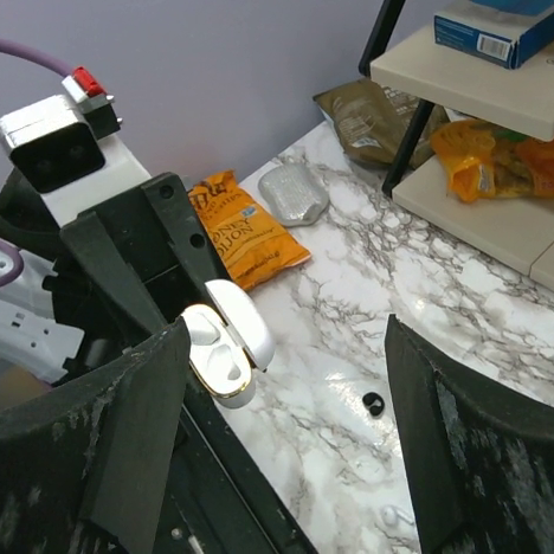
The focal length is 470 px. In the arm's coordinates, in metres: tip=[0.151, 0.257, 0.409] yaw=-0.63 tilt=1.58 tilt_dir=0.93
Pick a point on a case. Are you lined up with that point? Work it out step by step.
Case: at (220, 356)
Where the gripper would land if lowered vertically: (407, 552)
Error right in the picture: about -0.050 m
Error up in the picture: about 0.031 m
Picture right, in the arm's axes = (cos(yaw), sin(yaw)) = (cos(-0.63), sin(-0.63)) = (0.808, -0.589)
Picture up, in the arm's axes = (-sin(yaw), cos(yaw)) = (0.589, 0.808)
Move = error right * picture right + error up * picture up = -0.050 * (0.808, -0.589) + 0.031 * (0.589, 0.808) = (-0.022, 0.054) m
Goal = tip + move = (0.151, 0.257) + (-0.022, 0.054) = (0.129, 0.311) m
Length of the move = sqrt((-0.022)^2 + 0.054^2) = 0.058 m
Lined up (within 0.02 m)? 0.058 >= 0.02, so no
